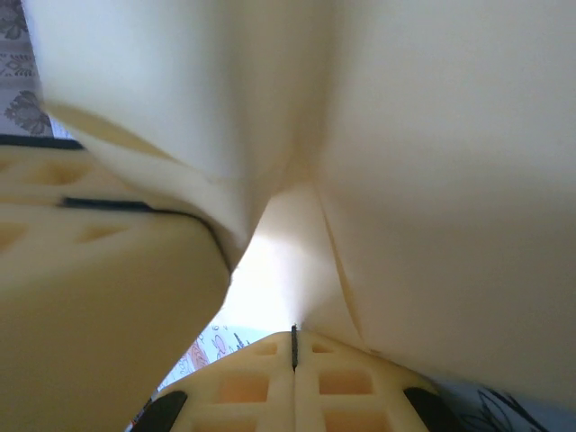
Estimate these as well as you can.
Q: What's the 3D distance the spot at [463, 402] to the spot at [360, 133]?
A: Approximately 5.2 centimeters.
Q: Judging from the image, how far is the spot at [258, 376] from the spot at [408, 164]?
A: Approximately 5.0 centimeters.
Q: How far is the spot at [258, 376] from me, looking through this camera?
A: Approximately 7.1 centimeters.
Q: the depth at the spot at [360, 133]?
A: Approximately 6.7 centimeters.
